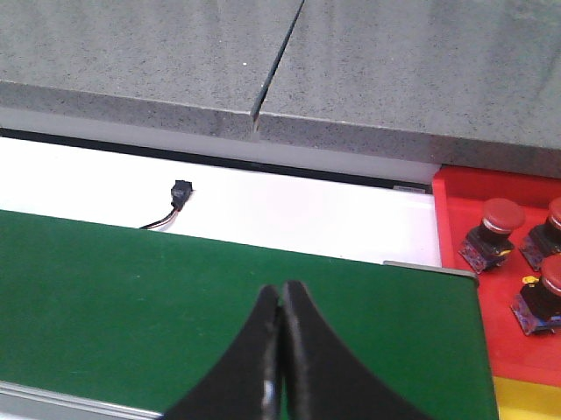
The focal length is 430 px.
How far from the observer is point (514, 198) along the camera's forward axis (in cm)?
50.7

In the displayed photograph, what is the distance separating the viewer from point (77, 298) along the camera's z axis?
1.127ft

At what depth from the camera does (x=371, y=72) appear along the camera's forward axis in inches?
21.81

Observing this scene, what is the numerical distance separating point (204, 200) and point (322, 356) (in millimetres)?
452

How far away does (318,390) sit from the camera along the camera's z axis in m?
0.07

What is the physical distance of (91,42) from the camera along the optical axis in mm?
599

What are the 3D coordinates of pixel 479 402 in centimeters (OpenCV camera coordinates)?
(13.5, 13.6, 29.3)

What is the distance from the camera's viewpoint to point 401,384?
30.0 centimetres

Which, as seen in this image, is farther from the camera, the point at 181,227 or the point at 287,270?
the point at 181,227

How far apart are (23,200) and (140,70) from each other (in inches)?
8.31

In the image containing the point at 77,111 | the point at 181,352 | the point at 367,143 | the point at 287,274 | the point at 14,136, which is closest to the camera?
the point at 181,352

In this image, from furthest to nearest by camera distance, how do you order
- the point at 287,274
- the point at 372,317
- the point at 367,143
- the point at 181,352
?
1. the point at 367,143
2. the point at 287,274
3. the point at 372,317
4. the point at 181,352

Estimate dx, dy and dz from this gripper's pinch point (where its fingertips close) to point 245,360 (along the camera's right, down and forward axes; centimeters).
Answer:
(-0.9, -0.3, -3.9)

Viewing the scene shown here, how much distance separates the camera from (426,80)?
0.54m

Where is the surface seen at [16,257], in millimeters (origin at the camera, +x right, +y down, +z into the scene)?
(-222, 49, 370)

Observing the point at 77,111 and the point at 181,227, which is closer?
the point at 181,227

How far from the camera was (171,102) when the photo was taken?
0.50 metres

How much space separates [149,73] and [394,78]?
0.31m

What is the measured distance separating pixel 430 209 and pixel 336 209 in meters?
0.11

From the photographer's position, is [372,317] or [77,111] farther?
[77,111]

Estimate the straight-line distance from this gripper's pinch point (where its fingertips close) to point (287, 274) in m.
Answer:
0.25

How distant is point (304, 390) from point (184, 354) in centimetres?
26.7

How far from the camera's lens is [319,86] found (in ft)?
1.73

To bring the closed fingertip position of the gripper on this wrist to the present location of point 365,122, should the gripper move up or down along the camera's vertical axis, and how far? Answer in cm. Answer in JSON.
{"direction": "up", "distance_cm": 11.7}

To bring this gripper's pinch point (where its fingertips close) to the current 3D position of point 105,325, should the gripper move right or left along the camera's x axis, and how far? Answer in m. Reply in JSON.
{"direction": "left", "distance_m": 0.133}

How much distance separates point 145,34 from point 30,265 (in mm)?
387

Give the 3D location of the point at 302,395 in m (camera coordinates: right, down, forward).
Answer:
(0.004, 0.031, 0.068)
